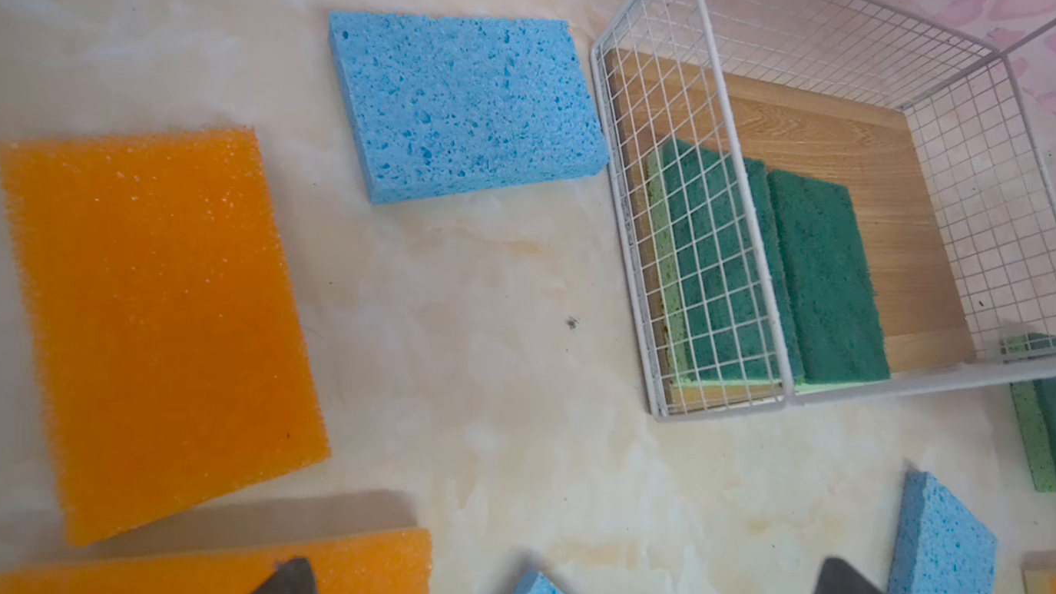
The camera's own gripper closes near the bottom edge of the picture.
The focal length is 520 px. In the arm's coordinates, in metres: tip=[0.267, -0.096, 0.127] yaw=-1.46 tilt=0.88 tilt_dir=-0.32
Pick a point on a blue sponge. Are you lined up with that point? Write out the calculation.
Blue sponge: at (468, 103)
Where the gripper would land if it went straight down: (420, 534)
Error right in the picture ≈ 0.008 m
Error up in the picture ≈ 0.169 m
Picture right, in the arm's axes = (cos(yaw), sin(yaw)) = (cos(-1.46), sin(-1.46)) = (0.111, -0.994)
Picture up, in the arm's axes = (-sin(yaw), cos(yaw)) = (0.994, 0.111)
Move = error right × picture right + error up × picture up = 0.008 × (0.111, -0.994) + 0.169 × (0.994, 0.111) = (0.169, 0.011) m
Target = tip + move = (0.267, -0.096) + (0.169, 0.011) = (0.436, -0.085) m
Length of the move = √(0.169² + 0.011²) = 0.169 m
Lined up (within 0.02 m)? 0.169 ≥ 0.02, so no
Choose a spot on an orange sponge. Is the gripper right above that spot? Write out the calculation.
Orange sponge: at (172, 356)
Where the gripper would land if it went straight down: (420, 534)
Error right in the picture ≈ -0.081 m
Error up in the picture ≈ 0.052 m
Picture right, in the arm's axes = (cos(yaw), sin(yaw)) = (cos(-1.46), sin(-1.46)) = (0.111, -0.994)
Picture up, in the arm's axes = (-sin(yaw), cos(yaw)) = (0.994, 0.111)
Move = error right × picture right + error up × picture up = -0.081 × (0.111, -0.994) + 0.052 × (0.994, 0.111) = (0.043, 0.086) m
Target = tip + move = (0.267, -0.096) + (0.043, 0.086) = (0.310, -0.010) m
Length of the move = √(0.043² + 0.086²) = 0.096 m
Lined up (within 0.02 m)? 0.096 ≥ 0.02, so no
